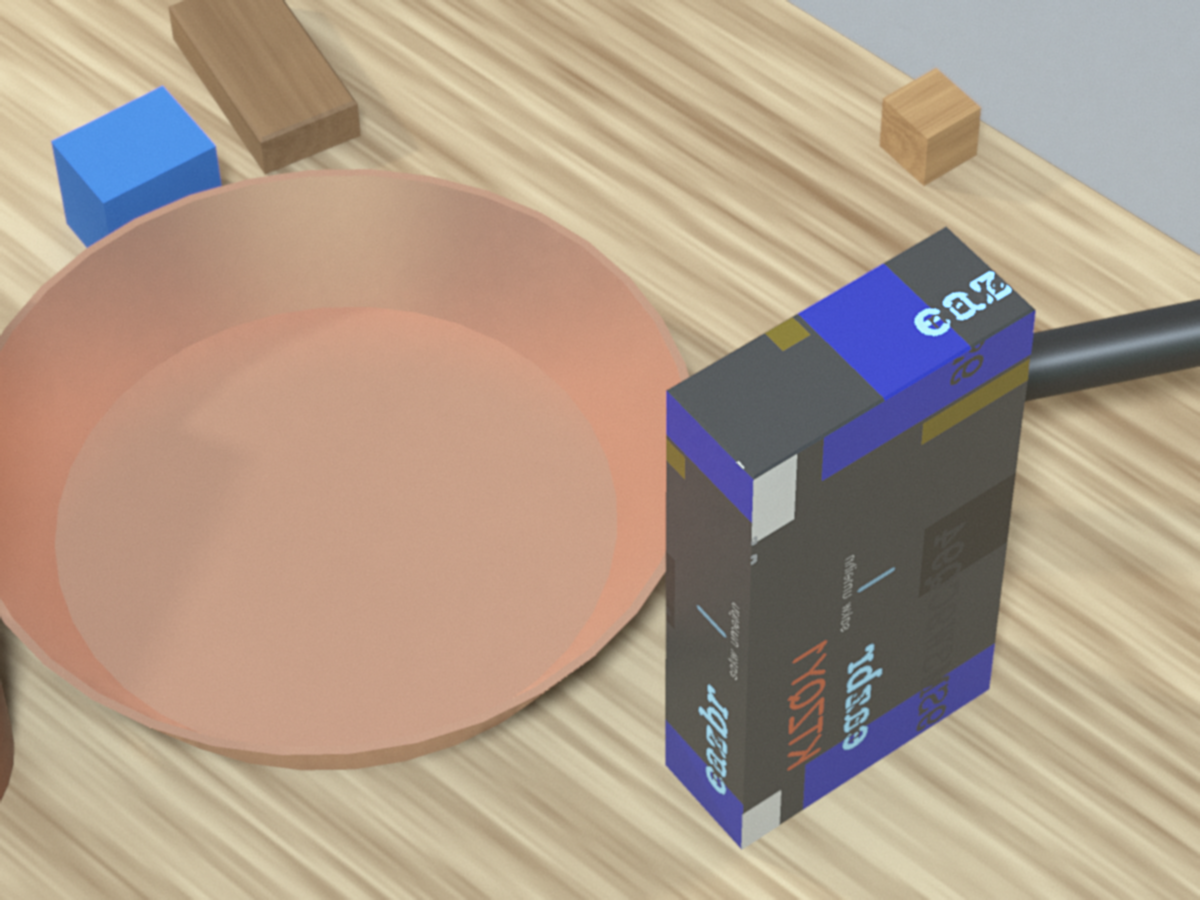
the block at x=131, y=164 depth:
1286 millimeters
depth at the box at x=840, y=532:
1065 millimeters
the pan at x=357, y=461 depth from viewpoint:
1254 millimeters
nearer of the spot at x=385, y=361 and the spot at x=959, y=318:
the spot at x=959, y=318
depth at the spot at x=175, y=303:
1280 millimeters
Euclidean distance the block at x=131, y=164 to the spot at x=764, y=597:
336 millimeters
